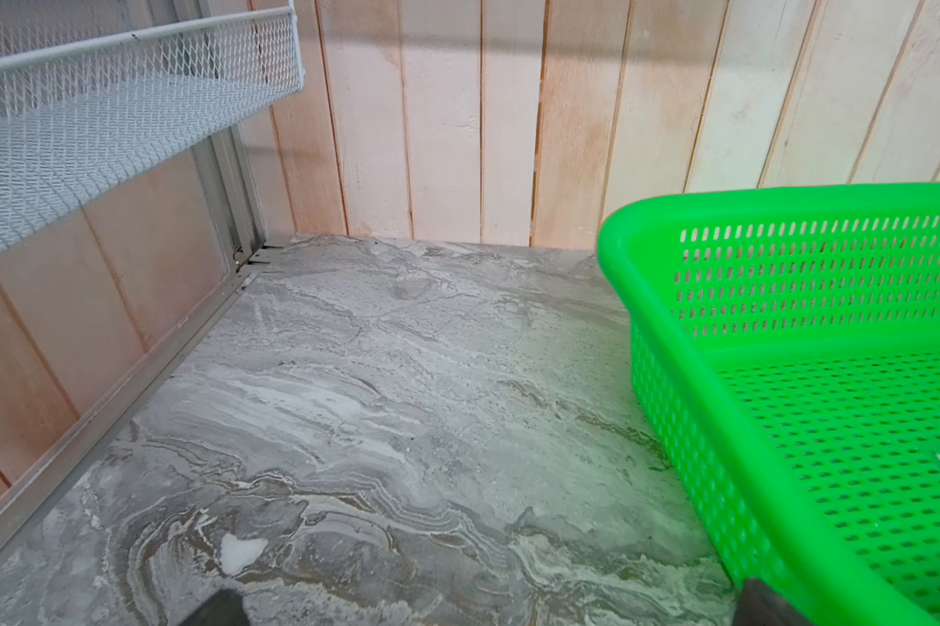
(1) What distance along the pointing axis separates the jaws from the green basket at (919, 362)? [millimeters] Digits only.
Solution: 219
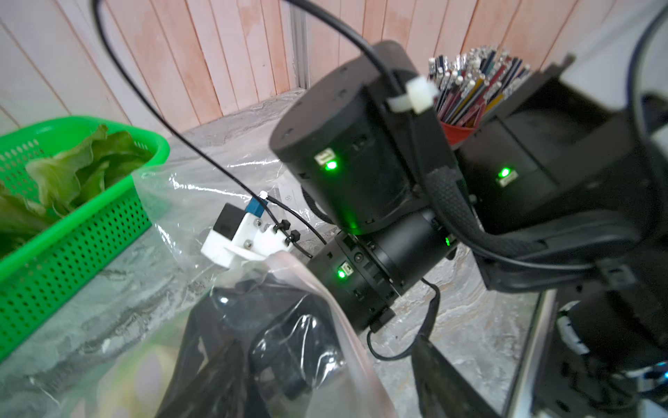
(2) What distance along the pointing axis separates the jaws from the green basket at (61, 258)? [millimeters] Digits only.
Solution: 139
